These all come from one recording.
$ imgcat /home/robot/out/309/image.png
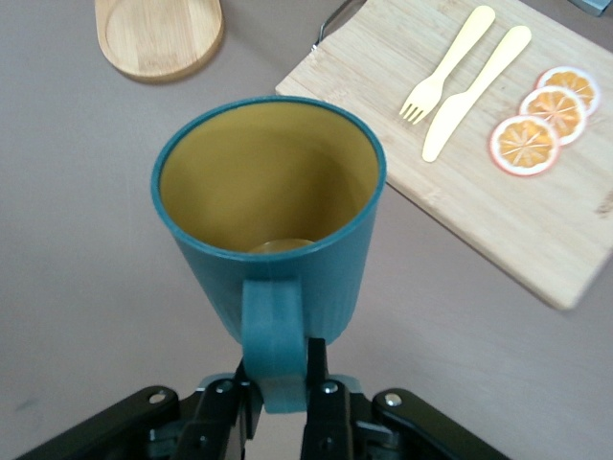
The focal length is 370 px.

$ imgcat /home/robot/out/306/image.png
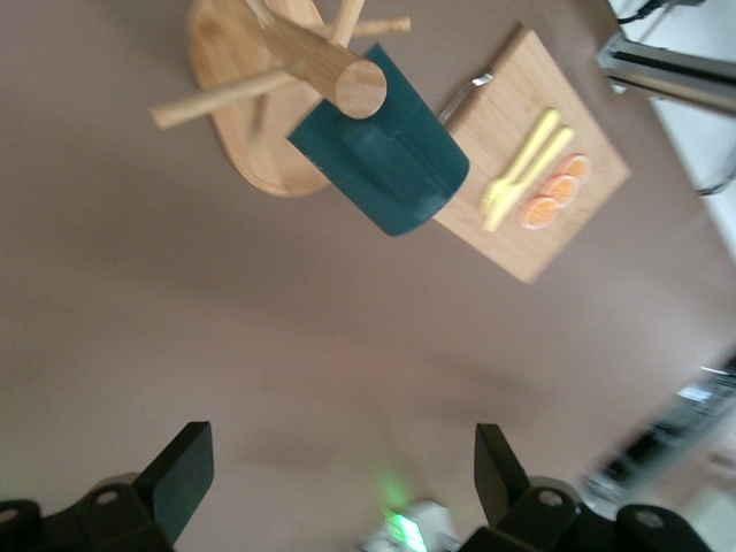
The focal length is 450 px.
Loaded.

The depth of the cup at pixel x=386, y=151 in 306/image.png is 23.6 cm.
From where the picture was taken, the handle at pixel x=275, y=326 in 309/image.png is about 10.8 cm away.
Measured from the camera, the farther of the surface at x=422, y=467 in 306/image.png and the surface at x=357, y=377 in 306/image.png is the surface at x=422, y=467 in 306/image.png.
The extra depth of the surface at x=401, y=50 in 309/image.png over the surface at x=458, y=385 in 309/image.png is 6.6 cm.
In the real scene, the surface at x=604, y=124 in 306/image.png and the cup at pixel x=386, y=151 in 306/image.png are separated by 55.3 cm, point to point.
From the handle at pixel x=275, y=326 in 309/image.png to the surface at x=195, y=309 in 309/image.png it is 24.5 cm.
